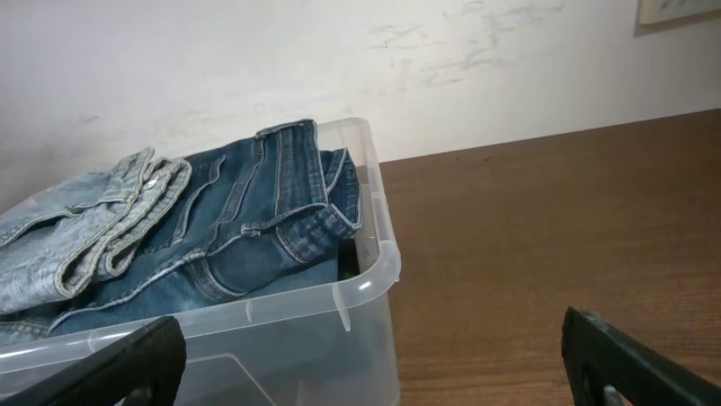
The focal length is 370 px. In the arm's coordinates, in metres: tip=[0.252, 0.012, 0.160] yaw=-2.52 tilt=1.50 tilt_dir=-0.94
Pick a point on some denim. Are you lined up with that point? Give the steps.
Denim: at (61, 229)
Going straight down, the gripper lands: below the picture
Gap right in the picture ≈ -0.272 m
Gap up in the picture ≈ 0.197 m
Picture right, in the arm's axes = (cos(yaw), sin(yaw)) = (cos(-2.52), sin(-2.52)) = (-0.813, -0.582)
Picture up, in the arm's axes = (-sin(yaw), cos(yaw)) = (0.582, -0.813)
Move = gap right × picture right + gap up × picture up = -0.272 × (-0.813, -0.582) + 0.197 × (0.582, -0.813) = (0.336, -0.002) m
Goal = tip + move = (0.252, 0.012) + (0.336, -0.002) = (0.588, 0.010) m
Distance to move = √(0.336² + (-0.002)²) = 0.336 m
Lined up (within 0.02 m)? 0.336 ≥ 0.02, so no
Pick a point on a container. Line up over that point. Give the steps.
Container: at (291, 347)
Going straight down, the gripper lands: below the picture
Gap right in the picture ≈ -0.061 m
Gap up in the picture ≈ 0.086 m
Picture right, in the arm's axes = (cos(yaw), sin(yaw)) = (cos(-2.52), sin(-2.52)) = (-0.813, -0.582)
Picture up, in the arm's axes = (-sin(yaw), cos(yaw)) = (0.582, -0.813)
Move = gap right × picture right + gap up × picture up = -0.061 × (-0.813, -0.582) + 0.086 × (0.582, -0.813) = (0.100, -0.034) m
Goal = tip + move = (0.252, 0.012) + (0.100, -0.034) = (0.352, -0.022) m
Distance to move = √(0.100² + (-0.034)²) = 0.106 m
Already lined up (within 0.02 m)? 0.106 ≥ 0.02, so no
